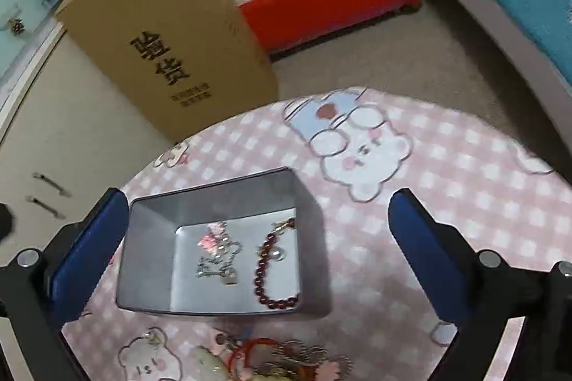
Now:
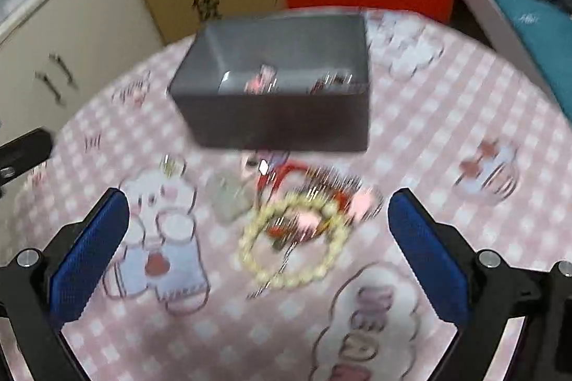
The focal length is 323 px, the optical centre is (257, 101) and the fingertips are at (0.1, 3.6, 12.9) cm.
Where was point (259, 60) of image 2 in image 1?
[206, 215]
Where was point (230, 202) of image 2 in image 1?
[210, 374]
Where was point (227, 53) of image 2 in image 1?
[172, 218]
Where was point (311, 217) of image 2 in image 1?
out of view
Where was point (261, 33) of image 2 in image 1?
[199, 197]
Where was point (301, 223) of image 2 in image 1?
out of view
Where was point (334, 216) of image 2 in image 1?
out of view
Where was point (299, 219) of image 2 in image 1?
out of view
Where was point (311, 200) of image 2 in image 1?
out of view
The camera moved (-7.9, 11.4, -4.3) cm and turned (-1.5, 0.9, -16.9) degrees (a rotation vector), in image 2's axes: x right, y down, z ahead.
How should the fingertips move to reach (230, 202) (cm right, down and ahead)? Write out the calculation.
Same point in image 1: (210, 374)
Lens distortion: too large to triangulate
Depth ≈ 23.1 cm
Right of the camera ≈ -2.0 cm
Down from the camera ≈ 7.5 cm
Offset = (right, down, depth) - fingertips = (-2.0, 7.5, 23.1) - (0.1, 3.6, 12.9) = (-2.1, 3.9, 10.2) cm
If I closed now, would that point be between the fingertips? no
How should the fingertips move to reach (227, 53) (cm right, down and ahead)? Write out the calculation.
Same point in image 1: (172, 218)
Lens distortion: small
Without the rotation = (172, 218) rotated by (1.5, -0.9, 16.9) degrees = (138, 179)
Shift in y = 179 - 53 = 126 px
Pixels from centre = 179 - 101 = 78 px
Depth = (focal length · move down - pixels from centre · move ahead) / shift = (323 · 11.4 - 78 · (-4.3)) / 126 = (3682.2 - (-335.4)) / 126 = 4017.6 / 126 = 31.9 cm
Right of the camera = (x - centre x) · depth / focal length = (227 - 257) · 31.9 / 323 = -3.0 cm
Down from the camera = (y - centre y) · depth / focal length = (53 - 101) · 31.9 / 323 = -4.7 cm
Offset = (right, down, depth) - fingertips = (-3.0, -4.7, 31.9) - (0.1, 3.6, 12.9) = (-3.1, -8.3, 19.0) cm
If I closed now, would that point be between the fingertips? no
